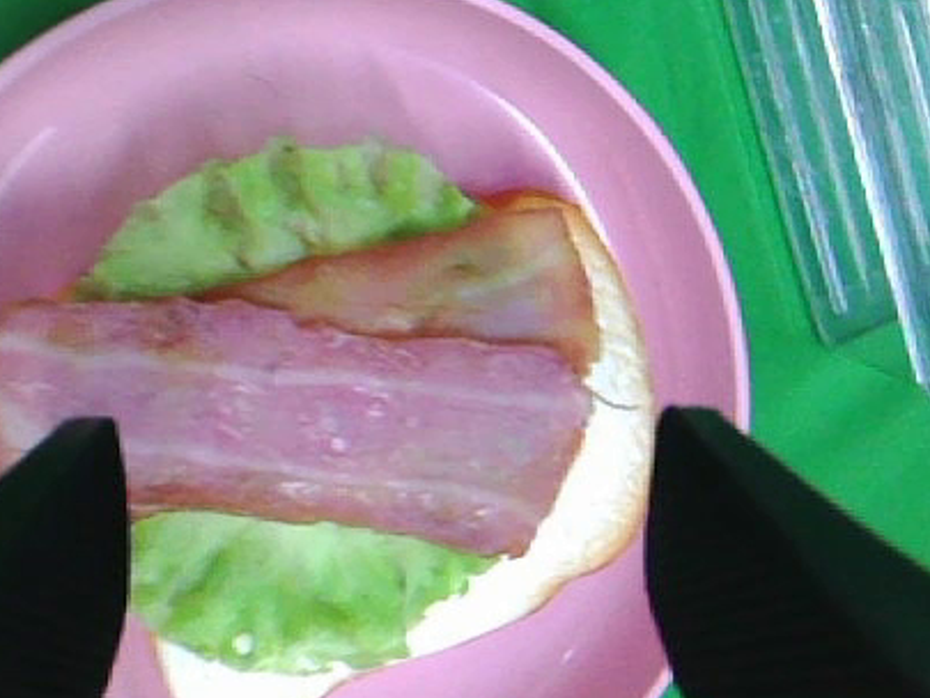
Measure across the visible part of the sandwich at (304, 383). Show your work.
True span ≈ 12.3 cm
Edge pixels: (198, 169), (437, 648)
Span in the image = sqrt((437 - 198)^2 + (648 - 169)^2) = 535 px
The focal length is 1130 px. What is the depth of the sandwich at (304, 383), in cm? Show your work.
Distance = focal length * true span / span in the image = 1130 * 12.3 / 535 = 26.0 cm
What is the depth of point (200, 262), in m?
0.235
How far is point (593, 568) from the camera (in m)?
0.278
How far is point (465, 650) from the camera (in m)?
0.285
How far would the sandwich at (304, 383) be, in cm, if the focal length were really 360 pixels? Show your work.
Distance = focal length * true span / span in the image = 360 * 12.3 / 535 = 8.3 cm
